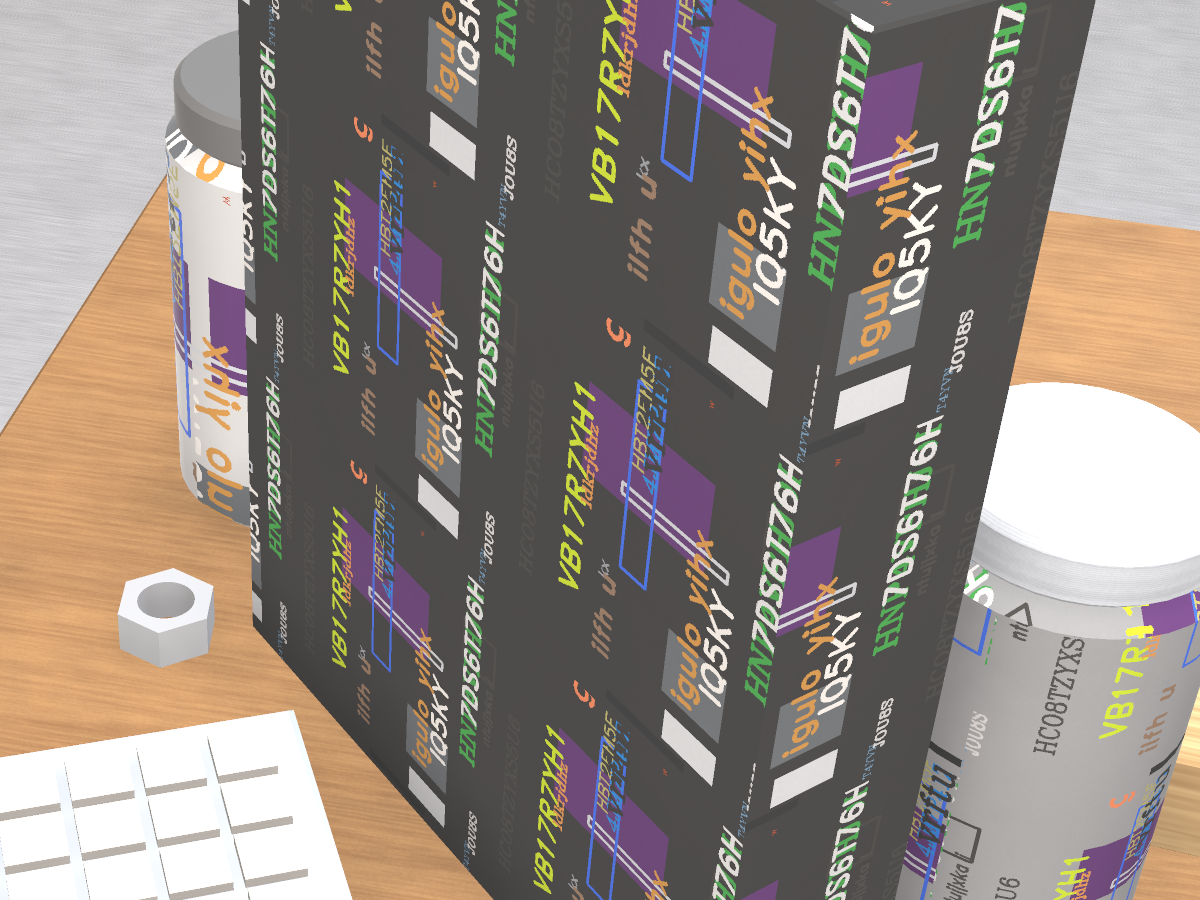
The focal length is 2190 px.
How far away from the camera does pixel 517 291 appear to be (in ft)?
1.540

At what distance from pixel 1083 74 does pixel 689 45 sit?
7.452 ft

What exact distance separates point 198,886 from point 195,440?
0.572ft

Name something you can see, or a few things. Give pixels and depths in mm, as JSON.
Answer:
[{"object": "nut", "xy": [159, 631], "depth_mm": 629}]

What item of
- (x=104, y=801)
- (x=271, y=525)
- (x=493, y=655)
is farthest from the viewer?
(x=271, y=525)

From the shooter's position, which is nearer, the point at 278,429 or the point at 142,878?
the point at 142,878

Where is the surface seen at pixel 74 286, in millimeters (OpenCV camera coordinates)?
(-488, -152, 2035)

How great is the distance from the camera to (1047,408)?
0.518 metres

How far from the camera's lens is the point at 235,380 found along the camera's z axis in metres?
0.653

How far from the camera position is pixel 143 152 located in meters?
2.249

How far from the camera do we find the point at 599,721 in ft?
1.632

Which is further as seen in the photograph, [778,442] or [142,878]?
[142,878]

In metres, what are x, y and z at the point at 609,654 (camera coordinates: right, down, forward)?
(0.002, 0.045, 0.484)

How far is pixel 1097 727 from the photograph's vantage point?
498mm

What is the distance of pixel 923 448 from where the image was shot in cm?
42.6

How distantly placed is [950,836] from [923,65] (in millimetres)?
227

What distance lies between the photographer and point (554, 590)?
0.496 meters

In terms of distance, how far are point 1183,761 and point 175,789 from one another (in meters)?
0.269
